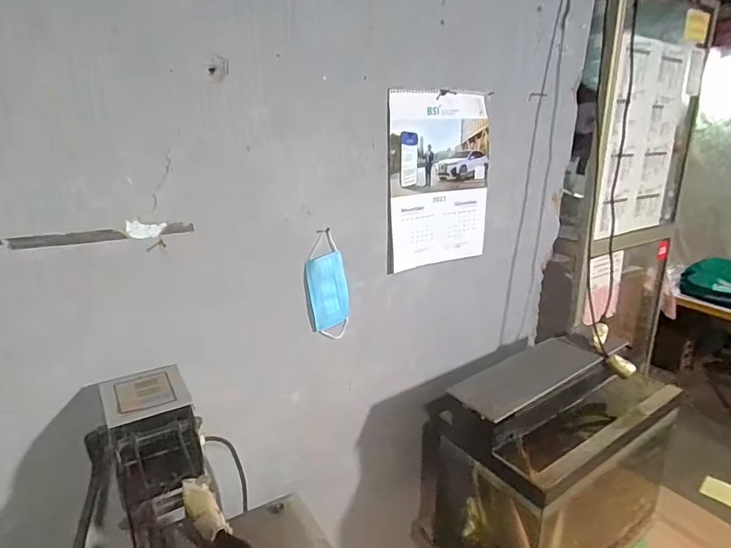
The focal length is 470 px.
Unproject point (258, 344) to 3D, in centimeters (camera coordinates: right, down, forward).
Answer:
(-22.7, 15.0, 99.1)

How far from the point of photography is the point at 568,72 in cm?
134.2

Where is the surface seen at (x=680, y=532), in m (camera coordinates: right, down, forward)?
(1.365, 1.118, 2.028)

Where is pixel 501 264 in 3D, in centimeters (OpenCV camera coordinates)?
(41.0, -2.9, 141.5)

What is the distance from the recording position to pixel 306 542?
28.14 inches

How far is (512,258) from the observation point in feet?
4.710

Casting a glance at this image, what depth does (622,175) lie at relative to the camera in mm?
1576

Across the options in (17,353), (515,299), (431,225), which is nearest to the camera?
(17,353)

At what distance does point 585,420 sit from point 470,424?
0.441m

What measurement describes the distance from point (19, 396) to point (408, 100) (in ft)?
3.143

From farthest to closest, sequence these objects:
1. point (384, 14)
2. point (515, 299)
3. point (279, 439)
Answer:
point (515, 299), point (279, 439), point (384, 14)

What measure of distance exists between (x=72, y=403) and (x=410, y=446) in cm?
124.7

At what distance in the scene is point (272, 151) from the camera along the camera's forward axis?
0.925 m

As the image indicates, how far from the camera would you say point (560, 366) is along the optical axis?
1.339 m

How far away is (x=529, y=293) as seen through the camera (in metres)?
1.550

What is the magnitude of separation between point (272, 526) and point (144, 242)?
52.7cm

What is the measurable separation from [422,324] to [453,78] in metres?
0.641

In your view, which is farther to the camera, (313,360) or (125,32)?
(313,360)

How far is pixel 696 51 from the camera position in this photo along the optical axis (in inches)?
62.61

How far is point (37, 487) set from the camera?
83.3cm

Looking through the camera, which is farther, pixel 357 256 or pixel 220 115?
pixel 357 256

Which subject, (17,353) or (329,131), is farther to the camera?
(329,131)

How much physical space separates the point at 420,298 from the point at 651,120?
1.002 meters
